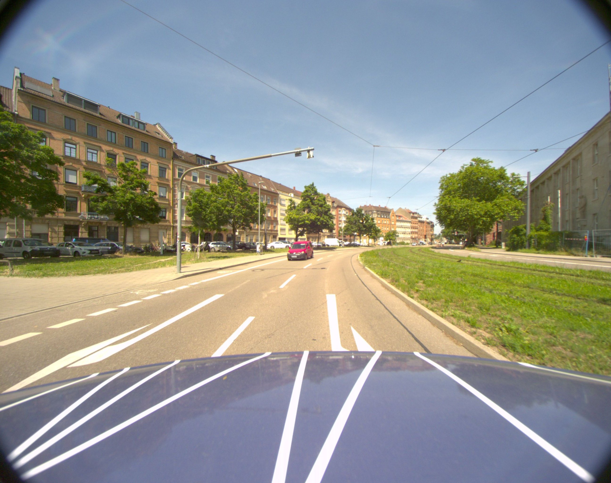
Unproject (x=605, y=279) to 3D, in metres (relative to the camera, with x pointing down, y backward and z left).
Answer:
(1.34, -8.05, -11.23)

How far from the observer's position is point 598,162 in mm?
20659

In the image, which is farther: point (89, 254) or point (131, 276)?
point (89, 254)

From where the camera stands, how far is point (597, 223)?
20751mm

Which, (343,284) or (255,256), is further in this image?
(255,256)

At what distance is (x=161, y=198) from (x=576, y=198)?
2261 inches

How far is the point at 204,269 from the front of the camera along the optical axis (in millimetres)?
13585

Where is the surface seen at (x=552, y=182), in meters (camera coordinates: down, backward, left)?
(-9.00, -31.40, -36.00)

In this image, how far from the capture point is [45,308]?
5.80 meters

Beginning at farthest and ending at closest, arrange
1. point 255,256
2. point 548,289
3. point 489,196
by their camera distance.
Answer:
point 489,196 → point 255,256 → point 548,289

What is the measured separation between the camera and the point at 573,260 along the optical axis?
1513 centimetres

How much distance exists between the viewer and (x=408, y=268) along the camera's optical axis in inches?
466

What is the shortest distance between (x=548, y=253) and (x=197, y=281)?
29.1 m

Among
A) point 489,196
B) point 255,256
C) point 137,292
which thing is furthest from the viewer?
point 489,196

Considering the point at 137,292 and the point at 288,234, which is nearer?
the point at 137,292

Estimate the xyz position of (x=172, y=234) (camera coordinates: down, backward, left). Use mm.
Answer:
(-1568, -37083, 23241)

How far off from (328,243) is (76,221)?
147 feet

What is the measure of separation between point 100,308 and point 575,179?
143 ft

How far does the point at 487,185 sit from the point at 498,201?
440 cm

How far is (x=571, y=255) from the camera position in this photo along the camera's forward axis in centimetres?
1770

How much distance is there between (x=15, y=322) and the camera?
15.9 feet

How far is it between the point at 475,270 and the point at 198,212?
1943 centimetres

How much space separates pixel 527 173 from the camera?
77.8 ft
